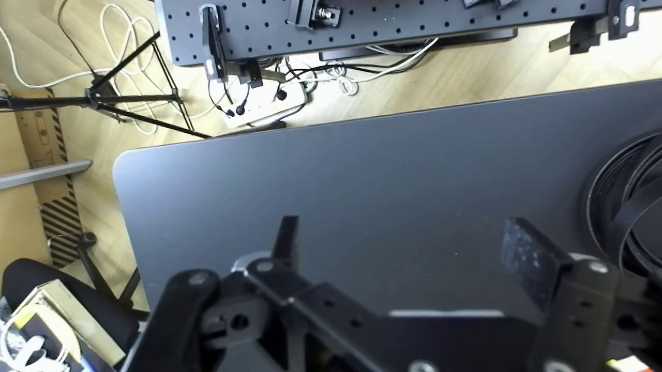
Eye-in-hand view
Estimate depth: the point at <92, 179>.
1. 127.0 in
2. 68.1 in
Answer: 2
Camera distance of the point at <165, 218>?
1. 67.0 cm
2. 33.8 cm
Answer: 1
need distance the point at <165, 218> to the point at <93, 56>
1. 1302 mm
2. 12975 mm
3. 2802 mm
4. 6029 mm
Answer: 1
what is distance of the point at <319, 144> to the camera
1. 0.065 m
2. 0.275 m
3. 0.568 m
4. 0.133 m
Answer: 3
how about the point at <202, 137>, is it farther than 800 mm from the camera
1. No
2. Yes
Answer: 2
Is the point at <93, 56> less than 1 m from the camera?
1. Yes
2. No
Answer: 2
